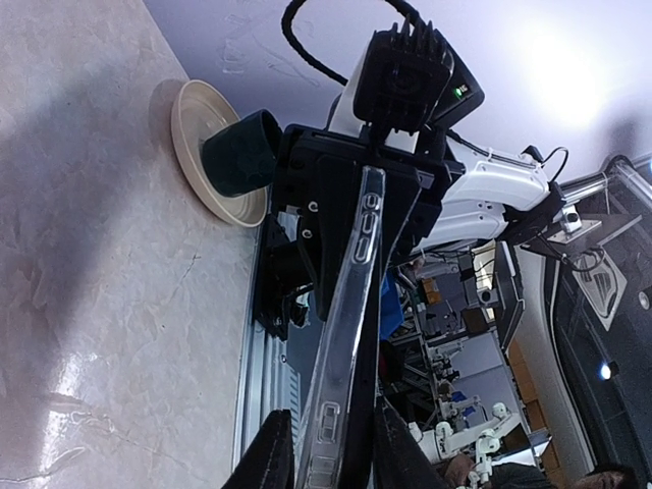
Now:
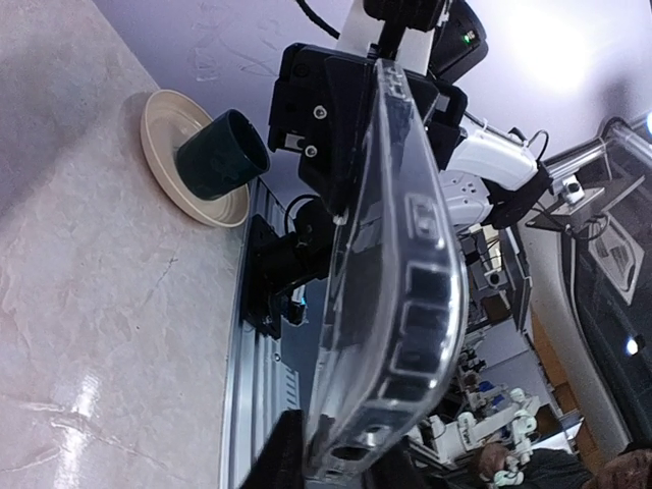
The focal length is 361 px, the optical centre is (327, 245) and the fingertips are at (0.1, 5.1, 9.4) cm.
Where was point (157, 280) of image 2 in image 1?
[181, 277]
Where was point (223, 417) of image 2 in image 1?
[236, 416]
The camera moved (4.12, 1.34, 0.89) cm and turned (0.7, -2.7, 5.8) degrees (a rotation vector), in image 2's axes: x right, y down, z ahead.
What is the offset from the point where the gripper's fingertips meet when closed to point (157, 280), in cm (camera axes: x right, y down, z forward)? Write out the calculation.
In image 1: (181, 277)
Lens distortion: too large to triangulate
Depth ≈ 30.1 cm
Right of the camera ≈ -15.4 cm
Down from the camera ≈ 3.2 cm
From the fingertips = (right, down, depth) - fingertips = (-15.4, 3.2, 30.1) - (0.1, 5.1, 9.4) = (-15.5, -1.9, 20.7) cm
Between the fingers? no
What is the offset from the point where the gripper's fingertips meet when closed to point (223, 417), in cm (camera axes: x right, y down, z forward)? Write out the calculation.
In image 1: (236, 416)
Lens distortion: too large to triangulate
Depth ≈ 29.5 cm
Right of the camera ≈ -9.5 cm
Down from the camera ≈ 15.7 cm
From the fingertips = (right, down, depth) - fingertips = (-9.5, 15.7, 29.5) - (0.1, 5.1, 9.4) = (-9.6, 10.6, 20.1) cm
Between the fingers? no
